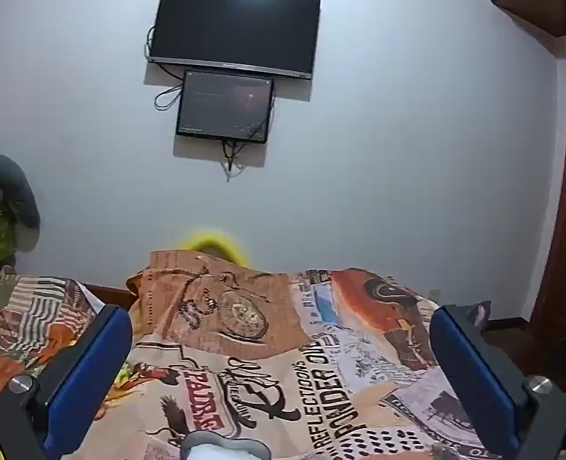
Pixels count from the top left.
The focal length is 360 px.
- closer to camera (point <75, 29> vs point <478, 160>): point <75, 29>
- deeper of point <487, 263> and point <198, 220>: point <487, 263>
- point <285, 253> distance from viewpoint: 1.71 m
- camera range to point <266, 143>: 1.58 m
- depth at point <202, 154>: 1.55 m
